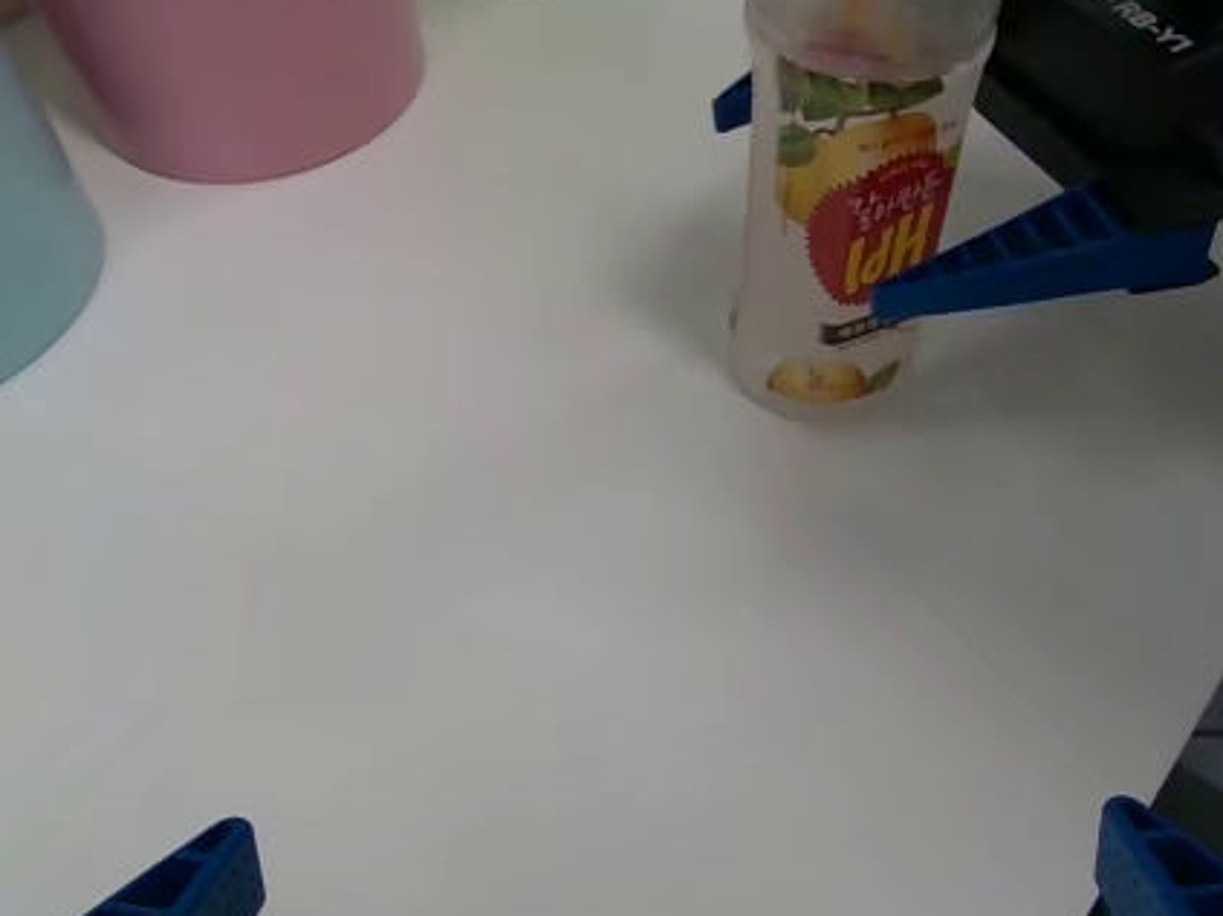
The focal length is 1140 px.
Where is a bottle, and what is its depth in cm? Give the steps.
Location: (857, 140)
Edges: (753, 57), (981, 67)
Apparent size = sqrt((981 - 753)^2 + (67 - 57)^2) = 228 px
Physical size: about 5.9 cm
Depth = focal length * physical size / apparent size = 1140 * 5.9 / 228 = 29.5 cm
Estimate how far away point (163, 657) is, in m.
0.349
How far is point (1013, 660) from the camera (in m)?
0.340
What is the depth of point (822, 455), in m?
0.391
